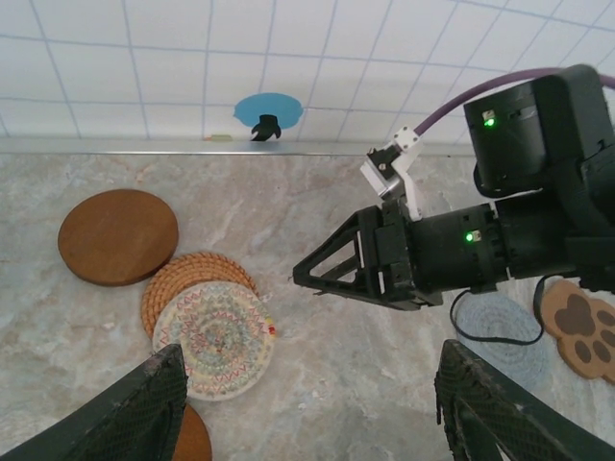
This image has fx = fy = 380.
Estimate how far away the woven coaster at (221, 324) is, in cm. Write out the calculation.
Physical span ≈ 10.7 cm
Opposite edges: (182, 292), (252, 386)
Span in the image = √((252 − 182)² + (386 − 292)²) = 117 px
Distance from the camera = focal length × physical span ÷ span in the image = 380 × 10.7 ÷ 117 = 34.8 cm
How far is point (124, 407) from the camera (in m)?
0.066
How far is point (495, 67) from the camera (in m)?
0.506
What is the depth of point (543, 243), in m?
0.228
